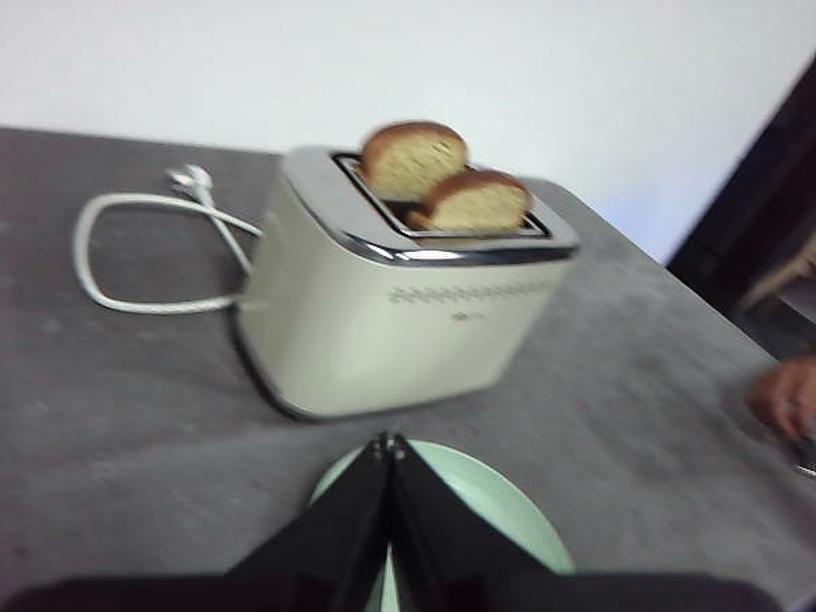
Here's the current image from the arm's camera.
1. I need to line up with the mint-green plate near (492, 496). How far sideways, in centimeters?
8 cm right.
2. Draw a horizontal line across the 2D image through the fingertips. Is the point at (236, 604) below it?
Yes.
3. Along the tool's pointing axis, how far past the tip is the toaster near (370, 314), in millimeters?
291 mm.
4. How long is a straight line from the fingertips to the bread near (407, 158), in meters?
0.39 m.
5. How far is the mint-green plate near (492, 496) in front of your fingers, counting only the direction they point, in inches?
12 in.
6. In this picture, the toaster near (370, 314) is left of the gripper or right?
Left.
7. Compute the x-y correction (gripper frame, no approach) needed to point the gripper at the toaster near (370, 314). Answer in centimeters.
1 cm left and 7 cm down.
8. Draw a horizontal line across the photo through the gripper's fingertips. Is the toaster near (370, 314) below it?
No.
